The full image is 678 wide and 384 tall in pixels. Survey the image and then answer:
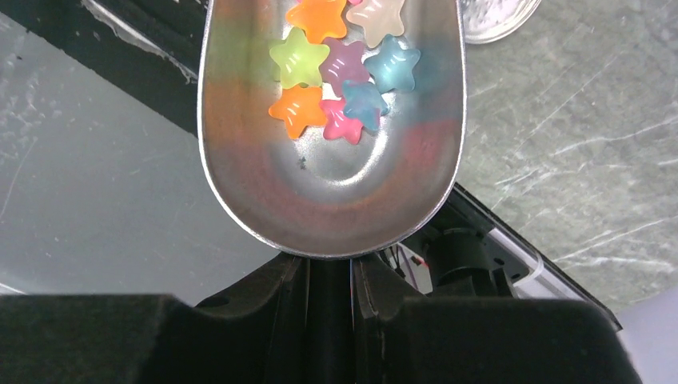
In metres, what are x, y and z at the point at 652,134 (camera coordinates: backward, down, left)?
(-0.311, -0.050, -0.279)

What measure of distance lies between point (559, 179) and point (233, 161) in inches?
13.26

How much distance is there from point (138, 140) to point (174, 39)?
11.0cm

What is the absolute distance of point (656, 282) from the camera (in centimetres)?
41.9

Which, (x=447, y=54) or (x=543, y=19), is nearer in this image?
(x=447, y=54)

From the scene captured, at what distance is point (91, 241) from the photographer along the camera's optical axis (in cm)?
41.6

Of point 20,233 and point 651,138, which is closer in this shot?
point 651,138

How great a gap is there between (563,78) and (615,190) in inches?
5.60

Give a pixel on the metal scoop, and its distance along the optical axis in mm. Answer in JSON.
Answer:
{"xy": [332, 153], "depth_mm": 136}

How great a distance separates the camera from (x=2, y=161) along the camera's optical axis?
0.35 meters

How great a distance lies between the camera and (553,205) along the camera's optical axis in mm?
359

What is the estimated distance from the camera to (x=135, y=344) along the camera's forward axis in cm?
3.1

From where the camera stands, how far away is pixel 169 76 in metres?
0.29

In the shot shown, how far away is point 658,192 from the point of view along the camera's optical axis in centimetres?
34.5

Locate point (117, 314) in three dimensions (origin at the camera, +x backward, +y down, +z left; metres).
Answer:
(-0.033, 0.012, 0.022)

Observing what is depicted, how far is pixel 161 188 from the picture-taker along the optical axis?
1.199 feet

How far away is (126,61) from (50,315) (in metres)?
0.32

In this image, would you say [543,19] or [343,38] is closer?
[343,38]
